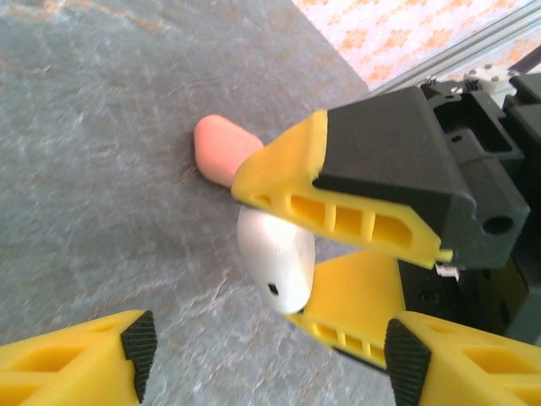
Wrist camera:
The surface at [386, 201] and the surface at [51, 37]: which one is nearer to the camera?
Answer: the surface at [386, 201]
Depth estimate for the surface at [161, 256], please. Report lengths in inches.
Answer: 6.5 in
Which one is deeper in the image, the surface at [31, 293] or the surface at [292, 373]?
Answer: the surface at [292, 373]
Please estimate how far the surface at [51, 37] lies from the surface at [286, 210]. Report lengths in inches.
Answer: 5.9 in
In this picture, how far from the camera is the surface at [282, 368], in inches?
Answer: 8.1 in
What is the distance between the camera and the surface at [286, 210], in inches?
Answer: 3.9 in
